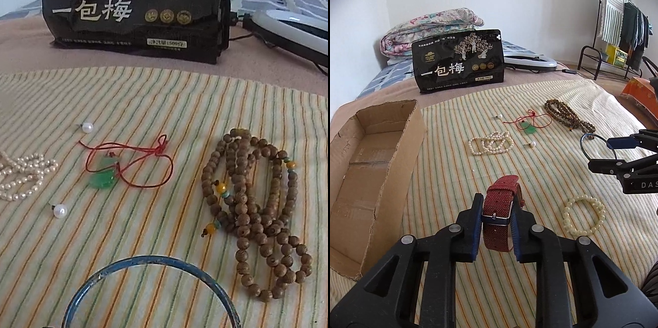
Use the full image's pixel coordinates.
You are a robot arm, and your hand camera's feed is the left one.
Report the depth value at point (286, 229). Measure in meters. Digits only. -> 0.166
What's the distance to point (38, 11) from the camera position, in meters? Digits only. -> 0.685
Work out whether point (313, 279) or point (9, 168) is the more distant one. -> point (9, 168)
